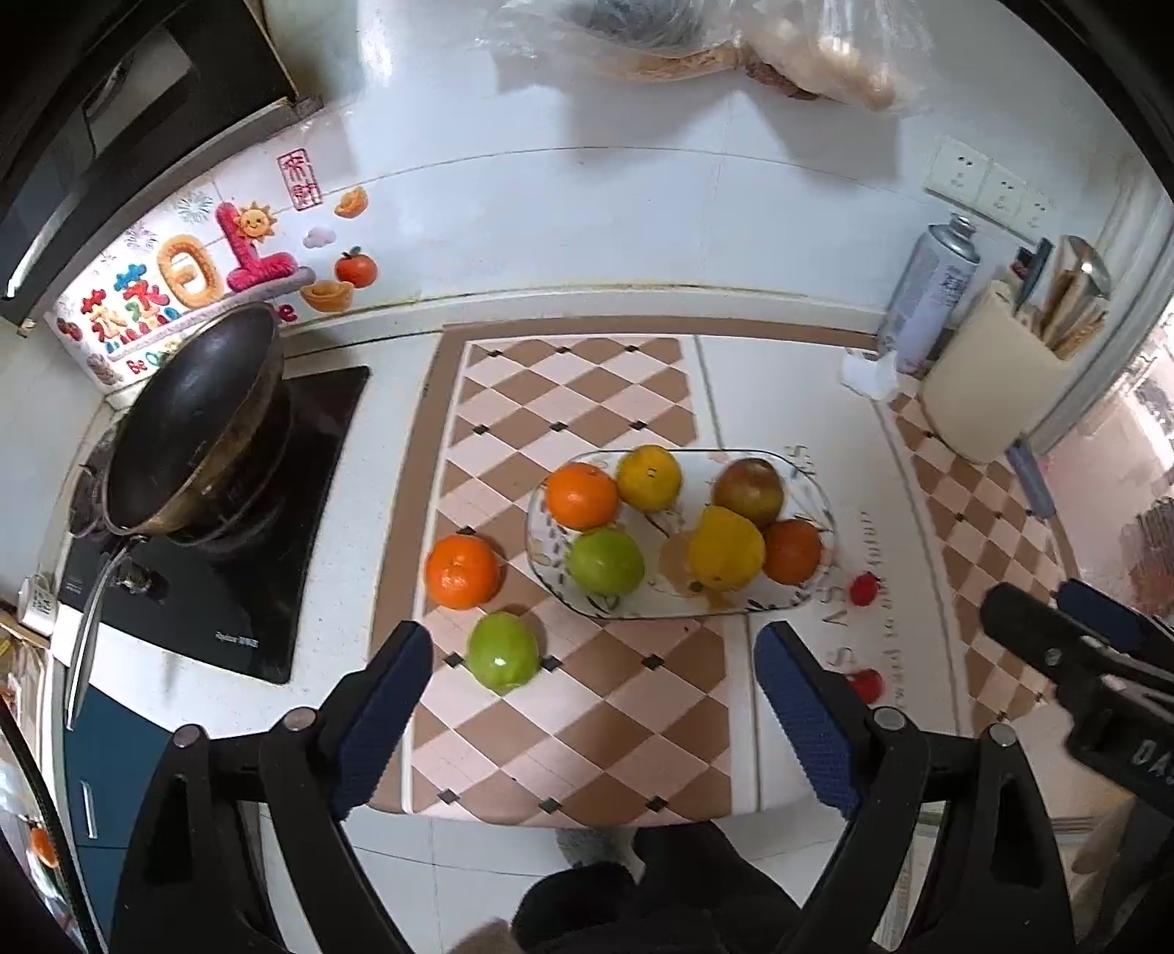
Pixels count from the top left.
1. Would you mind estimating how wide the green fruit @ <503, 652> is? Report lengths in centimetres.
5.9 cm.
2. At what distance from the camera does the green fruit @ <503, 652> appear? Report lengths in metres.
0.309 m.
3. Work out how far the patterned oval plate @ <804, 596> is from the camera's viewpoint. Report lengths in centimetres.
34.2 cm.
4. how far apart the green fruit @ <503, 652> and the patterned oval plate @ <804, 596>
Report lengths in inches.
9.7 in.
